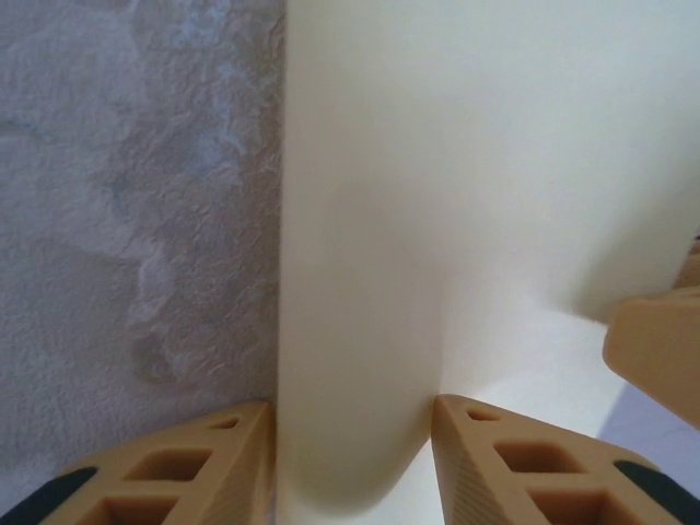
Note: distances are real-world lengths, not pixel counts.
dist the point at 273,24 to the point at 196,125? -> 2.2cm
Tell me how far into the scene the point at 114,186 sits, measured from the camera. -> 6.8cm
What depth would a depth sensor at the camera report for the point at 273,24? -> 7.2cm
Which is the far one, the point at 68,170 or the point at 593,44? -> The point at 593,44
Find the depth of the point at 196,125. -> 7.1cm
